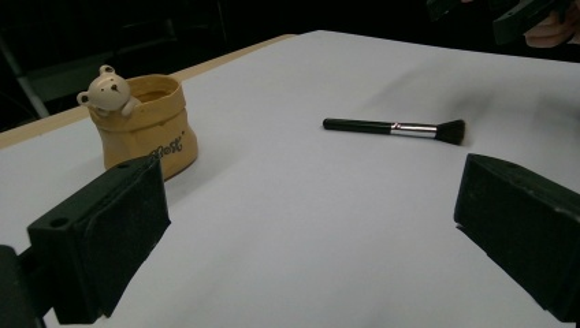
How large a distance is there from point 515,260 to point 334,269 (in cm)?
13.5

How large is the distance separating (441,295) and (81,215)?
0.632 feet

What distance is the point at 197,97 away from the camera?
1.386ft

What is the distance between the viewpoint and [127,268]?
0.073 metres

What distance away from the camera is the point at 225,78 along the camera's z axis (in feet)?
1.565

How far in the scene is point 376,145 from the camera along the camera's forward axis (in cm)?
31.2

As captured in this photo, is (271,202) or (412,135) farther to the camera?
(412,135)

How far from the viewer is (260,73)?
1.610 feet

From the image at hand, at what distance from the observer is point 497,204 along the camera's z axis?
76 millimetres

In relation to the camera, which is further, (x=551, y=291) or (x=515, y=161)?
(x=515, y=161)

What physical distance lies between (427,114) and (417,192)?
151mm

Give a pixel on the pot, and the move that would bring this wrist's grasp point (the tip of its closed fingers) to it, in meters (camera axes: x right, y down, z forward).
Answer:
(147, 123), offset (-0.125, -0.035, 0.127)

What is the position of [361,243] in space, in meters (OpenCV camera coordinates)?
(0.051, 0.057, 0.212)

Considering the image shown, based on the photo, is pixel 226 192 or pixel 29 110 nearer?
pixel 226 192

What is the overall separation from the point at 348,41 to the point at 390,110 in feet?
1.041

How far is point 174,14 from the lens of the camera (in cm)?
116.3

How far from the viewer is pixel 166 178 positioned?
0.272 meters

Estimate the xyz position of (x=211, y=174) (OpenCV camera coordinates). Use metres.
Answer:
(-0.074, 0.009, 0.281)
